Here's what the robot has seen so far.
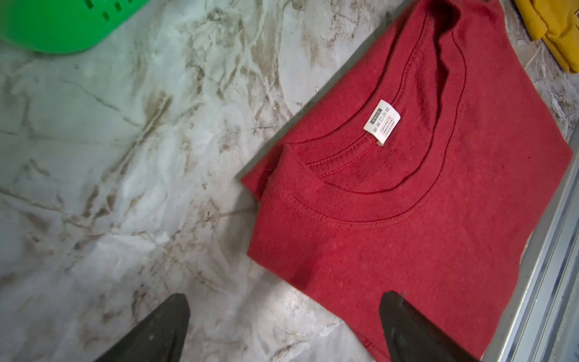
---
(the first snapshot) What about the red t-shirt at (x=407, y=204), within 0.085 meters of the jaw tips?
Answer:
No.
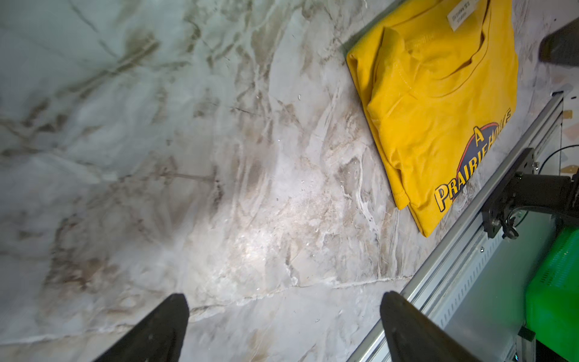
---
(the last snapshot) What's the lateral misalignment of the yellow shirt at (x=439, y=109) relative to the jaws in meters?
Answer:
Right 0.176 meters.
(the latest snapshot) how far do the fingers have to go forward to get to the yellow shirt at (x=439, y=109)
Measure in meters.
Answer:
0.183 meters.
